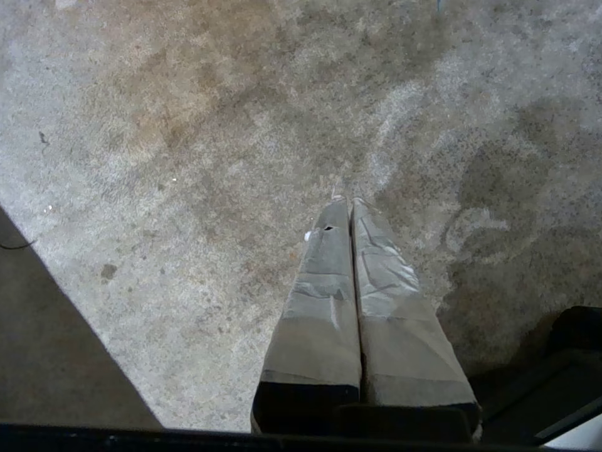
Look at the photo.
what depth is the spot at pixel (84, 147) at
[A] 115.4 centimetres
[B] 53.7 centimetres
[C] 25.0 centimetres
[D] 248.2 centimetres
B
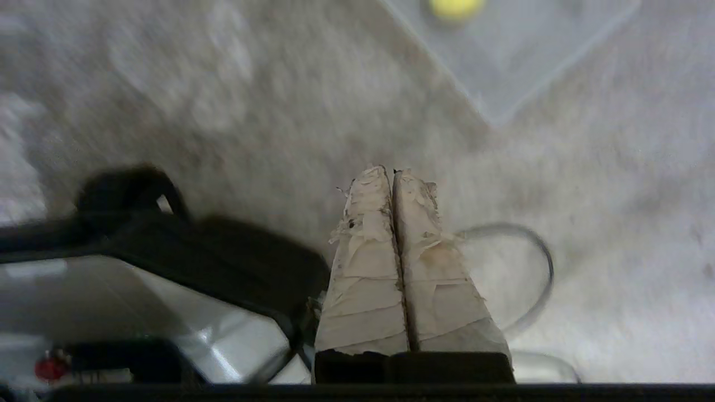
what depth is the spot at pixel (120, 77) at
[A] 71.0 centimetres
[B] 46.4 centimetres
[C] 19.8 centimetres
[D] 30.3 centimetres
B
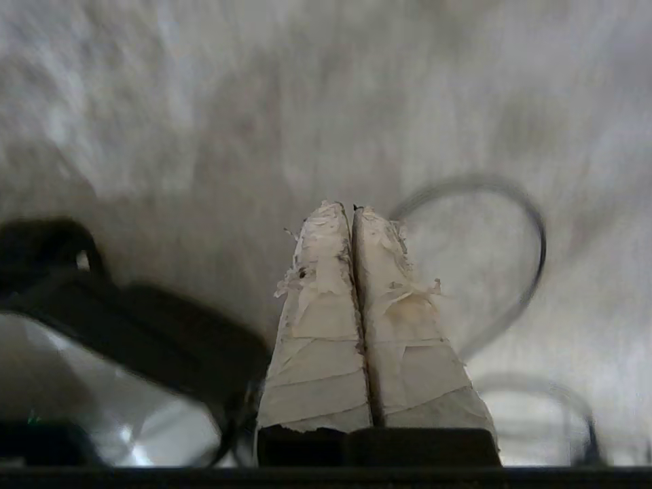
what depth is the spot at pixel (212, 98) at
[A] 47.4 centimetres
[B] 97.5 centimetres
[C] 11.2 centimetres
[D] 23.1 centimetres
A
